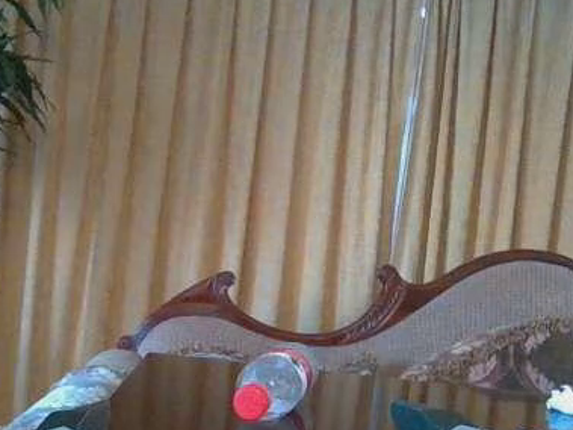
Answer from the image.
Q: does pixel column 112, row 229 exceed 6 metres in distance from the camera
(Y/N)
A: N
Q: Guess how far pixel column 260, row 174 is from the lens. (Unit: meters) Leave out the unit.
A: 2.59
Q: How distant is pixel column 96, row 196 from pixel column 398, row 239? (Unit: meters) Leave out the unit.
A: 1.31
